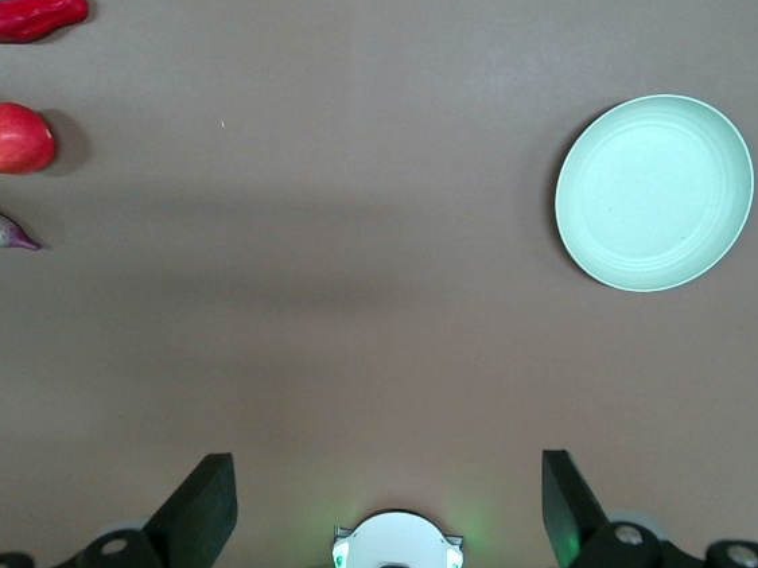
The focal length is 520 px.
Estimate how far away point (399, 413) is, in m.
0.699
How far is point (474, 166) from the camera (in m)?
0.609
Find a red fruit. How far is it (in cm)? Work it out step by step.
Location: (20, 137)
Edge pixels: (22, 105), (22, 172)
Size in the image = 172 - 105 = 67 px
True size ≈ 7.2 cm
Depth = focal length × true size / size in the image = 520 × 7.2 / 67 = 55.9 cm
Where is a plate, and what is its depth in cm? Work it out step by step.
Location: (657, 181)
Edge pixels: (581, 266), (727, 119)
Size in the image = √((727 - 581)² + (266 - 119)²) = 207 px
True size ≈ 22.8 cm
Depth = focal length × true size / size in the image = 520 × 22.8 / 207 = 57.3 cm
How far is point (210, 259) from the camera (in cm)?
64.2
